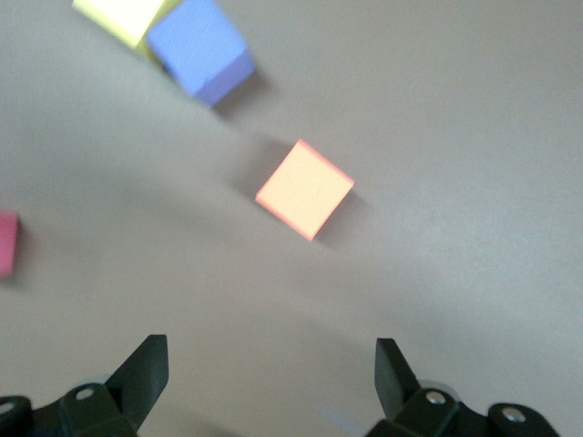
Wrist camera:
Which side of the orange block at (306,187), right or left in the camera view, faces away from the yellow block at (128,18)?
A. left
B. right

B

If the gripper were directly over the orange block at (306,187) but should be over the yellow block at (128,18), which way should it shift to correct the error, right or left?
A. left
B. right

A

